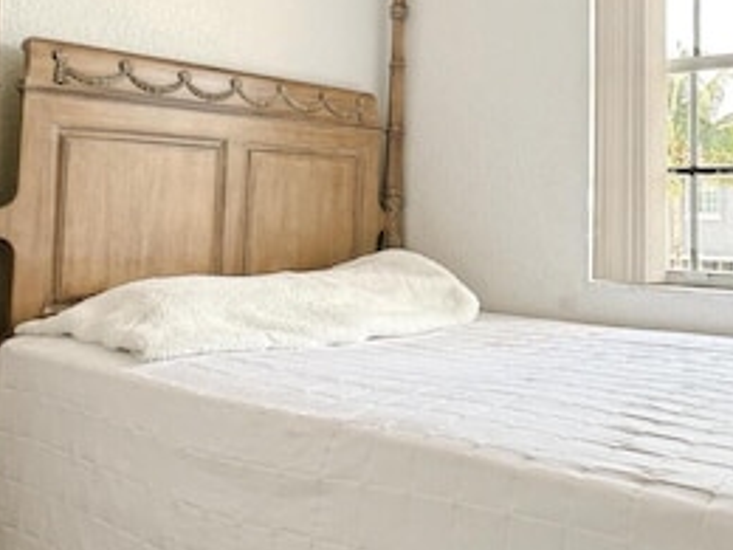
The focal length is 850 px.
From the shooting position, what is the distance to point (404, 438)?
4.74ft

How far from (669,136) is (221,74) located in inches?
62.5

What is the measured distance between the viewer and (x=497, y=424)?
1.48 meters

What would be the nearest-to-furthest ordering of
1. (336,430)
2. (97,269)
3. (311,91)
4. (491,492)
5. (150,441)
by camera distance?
(491,492) < (336,430) < (150,441) < (97,269) < (311,91)

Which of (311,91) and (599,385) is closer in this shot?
(599,385)

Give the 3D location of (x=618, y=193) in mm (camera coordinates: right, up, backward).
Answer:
(893, 291, -2896)

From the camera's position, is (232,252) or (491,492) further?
(232,252)

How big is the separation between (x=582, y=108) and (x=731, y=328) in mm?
931

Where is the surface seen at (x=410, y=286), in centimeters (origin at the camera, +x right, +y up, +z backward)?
(16, -3, -288)

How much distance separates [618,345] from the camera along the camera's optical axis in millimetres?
2296

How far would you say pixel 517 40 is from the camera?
124 inches

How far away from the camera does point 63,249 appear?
2564 mm

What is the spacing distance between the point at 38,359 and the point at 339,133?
4.87 feet

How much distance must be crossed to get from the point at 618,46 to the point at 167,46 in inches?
61.0

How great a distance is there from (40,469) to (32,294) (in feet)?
1.88

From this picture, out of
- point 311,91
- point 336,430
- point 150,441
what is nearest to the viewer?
point 336,430

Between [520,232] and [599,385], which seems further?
[520,232]

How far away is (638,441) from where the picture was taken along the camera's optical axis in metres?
1.35

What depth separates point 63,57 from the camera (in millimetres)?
2499

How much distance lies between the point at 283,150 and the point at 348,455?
1.80 meters

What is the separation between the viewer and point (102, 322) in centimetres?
226

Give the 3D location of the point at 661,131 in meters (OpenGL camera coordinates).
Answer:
(1.04, 0.51, -2.86)

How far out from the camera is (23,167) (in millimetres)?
2468
